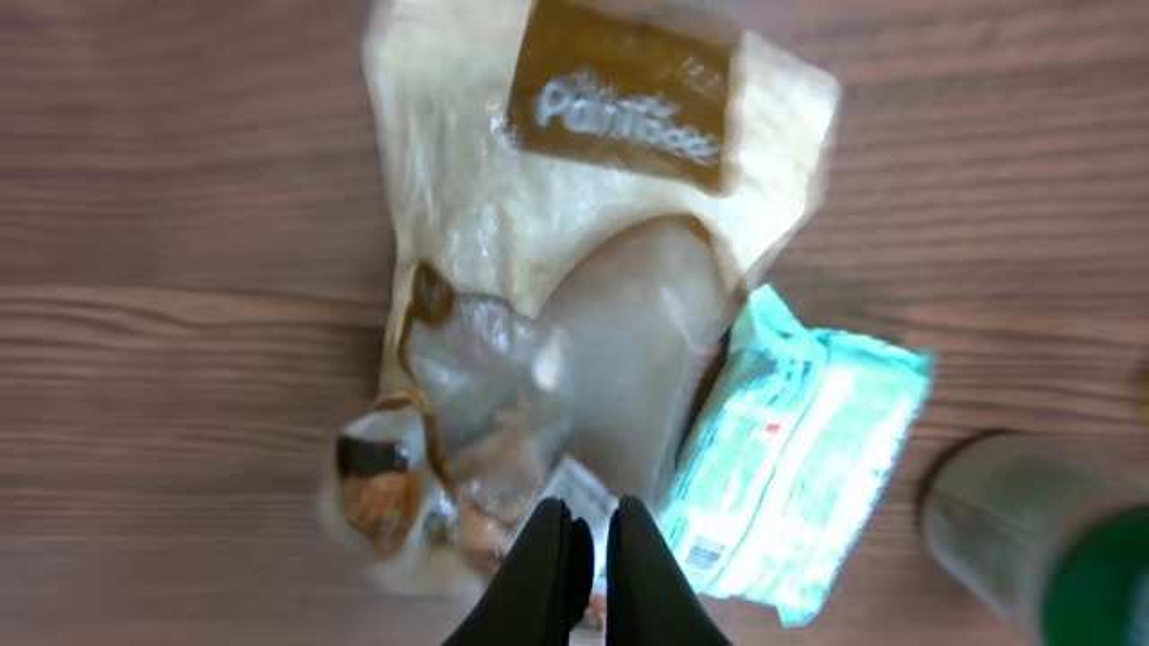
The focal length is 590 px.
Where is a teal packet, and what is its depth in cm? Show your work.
Position in the image: (799, 431)
Edge pixels: (695, 423), (877, 500)
Size in pixels = √((877 − 695)² + (500 − 423)²) = 198 px
True size ≈ 7.5 cm
Depth = focal length × true size / size in pixels = 590 × 7.5 / 198 = 22.3 cm
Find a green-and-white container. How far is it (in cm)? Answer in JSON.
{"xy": [1034, 521], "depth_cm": 19.7}
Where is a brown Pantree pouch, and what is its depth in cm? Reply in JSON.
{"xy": [604, 128], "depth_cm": 19.8}
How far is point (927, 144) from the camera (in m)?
0.215
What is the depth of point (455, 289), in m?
0.204
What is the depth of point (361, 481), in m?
0.193
